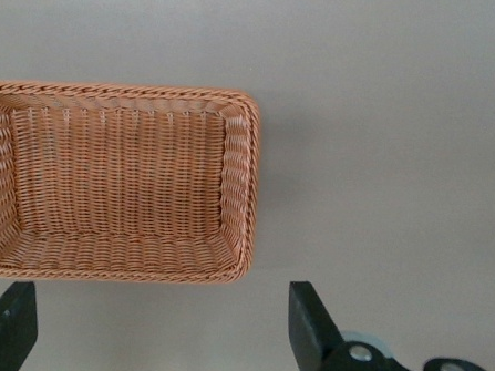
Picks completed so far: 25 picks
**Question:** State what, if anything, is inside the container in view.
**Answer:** Nothing is in it; the woven basket is empty.

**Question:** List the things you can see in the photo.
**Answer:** A woven basket and black gripper fingers

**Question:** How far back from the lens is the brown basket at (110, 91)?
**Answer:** 48.4 centimetres

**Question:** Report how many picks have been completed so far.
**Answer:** 25 picks

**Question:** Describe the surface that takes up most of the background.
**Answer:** It is a plain, smooth grey surface.

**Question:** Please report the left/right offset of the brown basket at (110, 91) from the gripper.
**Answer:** Left 8.1 centimetres

